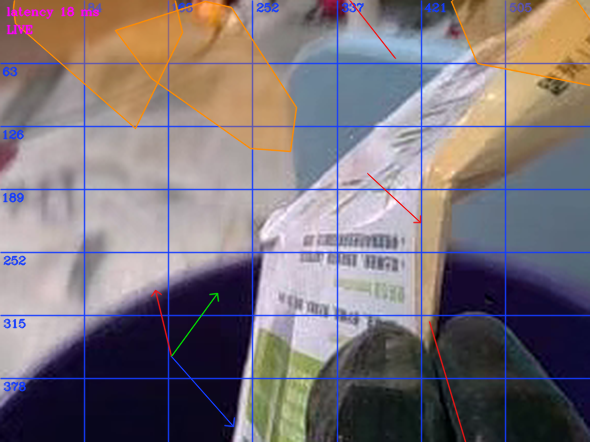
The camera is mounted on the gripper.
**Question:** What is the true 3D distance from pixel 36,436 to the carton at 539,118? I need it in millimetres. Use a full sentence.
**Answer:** Measured in 3D, the distance from pixel 36,436 to the carton at 539,118 is 253 millimetres.

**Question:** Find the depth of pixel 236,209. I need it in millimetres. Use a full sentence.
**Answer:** From where the picture was taken, pixel 236,209 is about 1355 millimetres away.

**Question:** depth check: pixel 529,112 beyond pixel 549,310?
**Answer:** no

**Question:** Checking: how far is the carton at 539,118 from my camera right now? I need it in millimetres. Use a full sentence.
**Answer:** The distance between the camera and the carton at 539,118 comes out to 104 millimetres.

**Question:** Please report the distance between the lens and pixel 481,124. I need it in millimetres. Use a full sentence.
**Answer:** The camera depth at pixel 481,124 is 107 millimetres.

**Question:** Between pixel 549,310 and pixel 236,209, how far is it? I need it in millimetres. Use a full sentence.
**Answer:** The 3D distance between pixel 236,209 and pixel 549,310 comes to 1071 millimetres.

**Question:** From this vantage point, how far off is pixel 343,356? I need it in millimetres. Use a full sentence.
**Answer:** From where the picture was taken, pixel 343,356 is about 93 millimetres away.

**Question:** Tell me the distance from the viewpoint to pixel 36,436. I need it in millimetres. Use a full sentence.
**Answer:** In camera coordinates, pixel 36,436 has a depth of 304 millimetres.

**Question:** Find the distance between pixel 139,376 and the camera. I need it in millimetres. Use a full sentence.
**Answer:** From the lens, pixel 139,376 is about 332 millimetres away.

